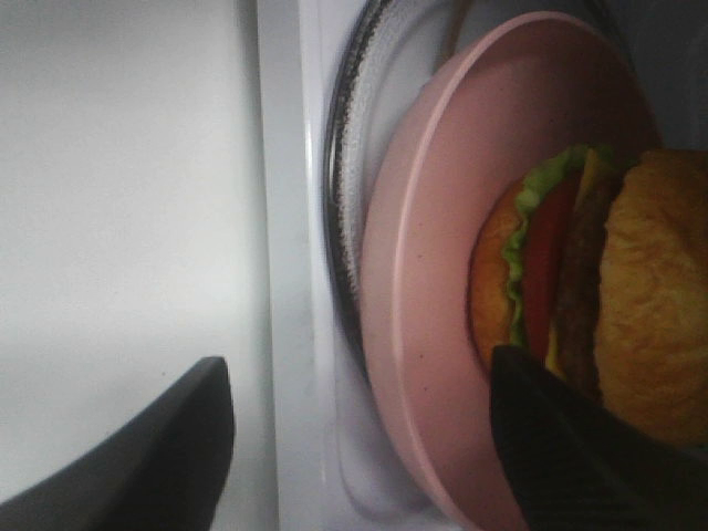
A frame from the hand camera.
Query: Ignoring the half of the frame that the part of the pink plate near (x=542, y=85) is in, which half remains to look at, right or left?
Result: Left
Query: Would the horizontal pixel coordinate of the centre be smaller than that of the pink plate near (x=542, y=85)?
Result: Yes
